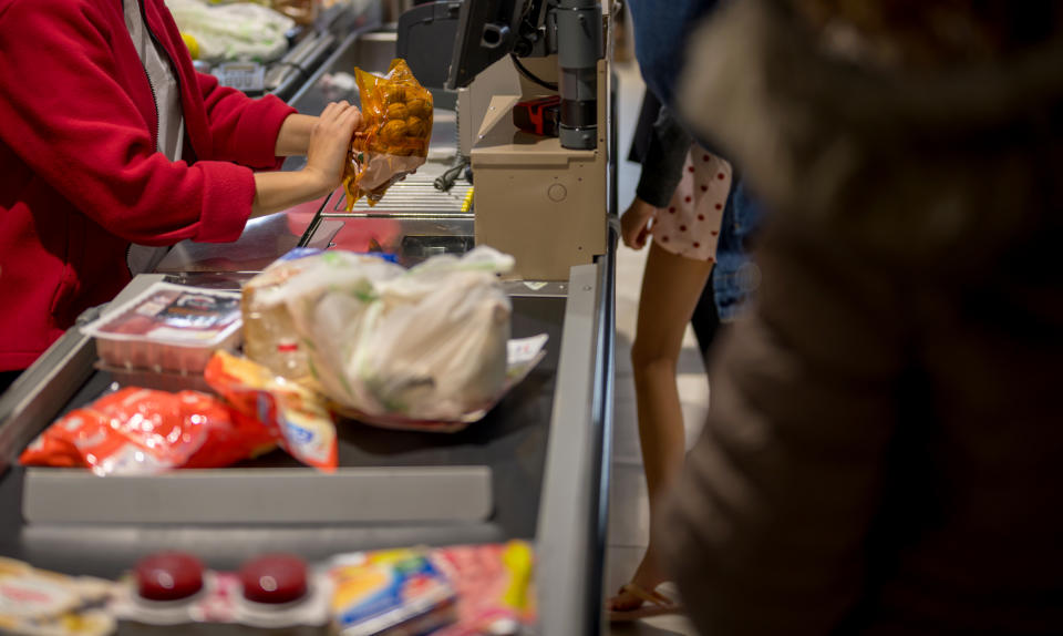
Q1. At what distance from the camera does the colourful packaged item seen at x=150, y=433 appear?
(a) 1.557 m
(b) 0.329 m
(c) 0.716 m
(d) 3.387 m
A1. a

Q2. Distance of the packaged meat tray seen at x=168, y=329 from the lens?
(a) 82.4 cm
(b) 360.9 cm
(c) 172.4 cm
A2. c

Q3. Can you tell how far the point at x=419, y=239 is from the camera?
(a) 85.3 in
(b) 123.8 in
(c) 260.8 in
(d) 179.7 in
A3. a

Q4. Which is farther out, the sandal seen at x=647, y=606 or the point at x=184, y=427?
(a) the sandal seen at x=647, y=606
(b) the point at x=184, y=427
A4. a

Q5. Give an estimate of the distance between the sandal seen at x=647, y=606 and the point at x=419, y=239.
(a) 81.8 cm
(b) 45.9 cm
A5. a

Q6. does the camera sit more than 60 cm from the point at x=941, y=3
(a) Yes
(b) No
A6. a

